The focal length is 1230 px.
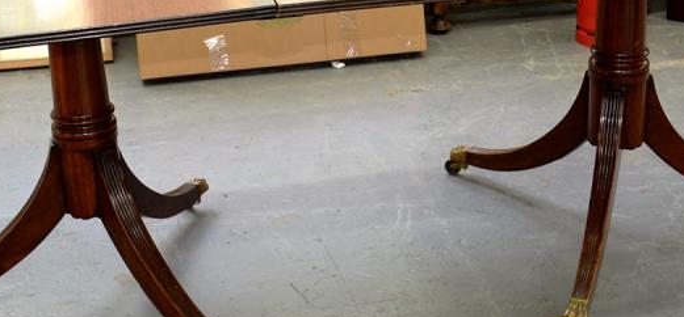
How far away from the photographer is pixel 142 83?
375 cm

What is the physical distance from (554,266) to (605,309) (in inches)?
7.8

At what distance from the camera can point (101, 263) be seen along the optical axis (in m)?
2.70

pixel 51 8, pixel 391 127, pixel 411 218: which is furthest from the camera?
pixel 391 127

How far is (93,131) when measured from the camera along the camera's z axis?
2.26m

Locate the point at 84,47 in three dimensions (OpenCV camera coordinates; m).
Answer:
(-0.47, -0.20, 2.25)

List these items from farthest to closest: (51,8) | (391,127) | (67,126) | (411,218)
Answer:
(391,127) > (411,218) > (67,126) > (51,8)

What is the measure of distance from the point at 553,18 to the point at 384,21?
2.32ft

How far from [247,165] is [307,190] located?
0.23 meters

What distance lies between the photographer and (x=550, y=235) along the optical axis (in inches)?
108

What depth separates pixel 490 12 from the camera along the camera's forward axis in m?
4.31

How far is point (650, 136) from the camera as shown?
2625 mm

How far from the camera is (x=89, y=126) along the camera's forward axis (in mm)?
2255

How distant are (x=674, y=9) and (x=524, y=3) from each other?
0.53 m

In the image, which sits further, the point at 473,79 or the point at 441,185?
the point at 473,79

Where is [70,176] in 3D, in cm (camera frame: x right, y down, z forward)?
(-51, 3, 231)

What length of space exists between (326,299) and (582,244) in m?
0.57

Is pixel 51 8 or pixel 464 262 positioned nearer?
pixel 51 8

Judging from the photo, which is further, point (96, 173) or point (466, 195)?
point (466, 195)

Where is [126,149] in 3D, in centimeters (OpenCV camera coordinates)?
(-57, -2, 327)

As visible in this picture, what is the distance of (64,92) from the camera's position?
2229mm

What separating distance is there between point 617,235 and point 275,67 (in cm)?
145

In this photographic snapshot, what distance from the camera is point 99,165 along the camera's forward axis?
2288 mm
